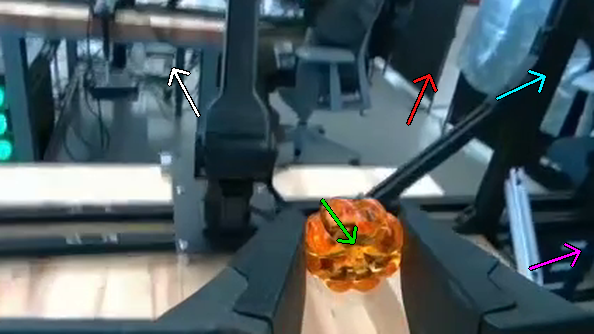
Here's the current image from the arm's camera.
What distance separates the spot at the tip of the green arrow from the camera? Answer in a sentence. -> The camera is separated from the spot at the tip of the green arrow by 0.106 m.
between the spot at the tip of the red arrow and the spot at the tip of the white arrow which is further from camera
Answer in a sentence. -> In terms of distance to the camera, between the spot at the tip of the red arrow and the spot at the tip of the white arrow the larger belongs to the spot at the tip of the red arrow.
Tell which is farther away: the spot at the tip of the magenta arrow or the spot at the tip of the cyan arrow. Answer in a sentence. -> Looking at the spot at the tip of the magenta arrow and the spot at the tip of the cyan arrow, the one further back is the spot at the tip of the magenta arrow.
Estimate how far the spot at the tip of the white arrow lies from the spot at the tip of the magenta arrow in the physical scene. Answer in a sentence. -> Going straight from the spot at the tip of the magenta arrow to the spot at the tip of the white arrow covers 2.370 m.
